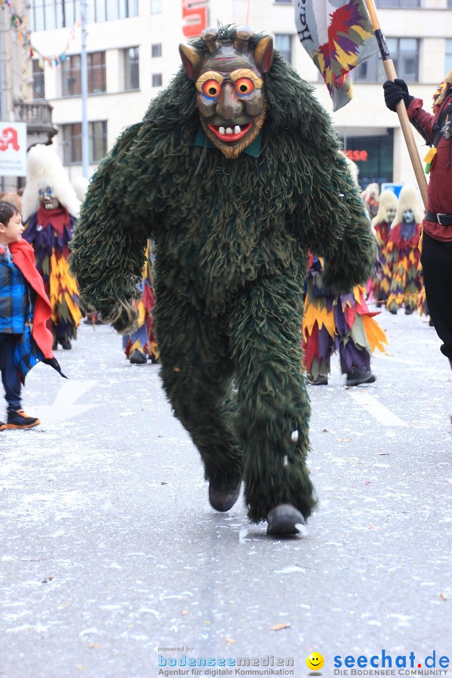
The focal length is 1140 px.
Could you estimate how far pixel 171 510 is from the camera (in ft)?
16.1

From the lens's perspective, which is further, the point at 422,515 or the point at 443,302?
the point at 443,302

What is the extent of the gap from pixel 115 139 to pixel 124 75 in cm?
4990

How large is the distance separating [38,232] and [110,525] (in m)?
8.33

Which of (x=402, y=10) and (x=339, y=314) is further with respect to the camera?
(x=402, y=10)

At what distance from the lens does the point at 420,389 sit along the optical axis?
907cm

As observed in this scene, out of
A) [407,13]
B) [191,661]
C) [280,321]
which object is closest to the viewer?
[191,661]

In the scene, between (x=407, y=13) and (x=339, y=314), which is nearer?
(x=339, y=314)

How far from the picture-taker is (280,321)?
4289 mm

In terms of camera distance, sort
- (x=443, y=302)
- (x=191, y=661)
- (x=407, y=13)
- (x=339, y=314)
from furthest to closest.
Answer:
1. (x=407, y=13)
2. (x=339, y=314)
3. (x=443, y=302)
4. (x=191, y=661)

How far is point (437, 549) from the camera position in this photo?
4.19 metres

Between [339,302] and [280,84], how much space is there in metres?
5.12

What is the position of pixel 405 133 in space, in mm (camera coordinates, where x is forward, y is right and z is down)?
(5855, 924, -1057)

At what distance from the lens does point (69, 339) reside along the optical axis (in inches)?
562

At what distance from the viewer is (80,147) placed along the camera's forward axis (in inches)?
2202

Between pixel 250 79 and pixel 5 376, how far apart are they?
378 centimetres

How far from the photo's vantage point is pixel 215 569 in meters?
3.95

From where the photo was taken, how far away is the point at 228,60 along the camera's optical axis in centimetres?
433

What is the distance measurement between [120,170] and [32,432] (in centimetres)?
316

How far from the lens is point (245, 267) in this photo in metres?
4.27

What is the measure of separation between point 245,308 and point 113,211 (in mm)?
682

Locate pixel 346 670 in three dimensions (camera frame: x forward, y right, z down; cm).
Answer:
(301, 32, 88)

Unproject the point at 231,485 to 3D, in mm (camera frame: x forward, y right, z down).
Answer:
(4766, 25, 613)
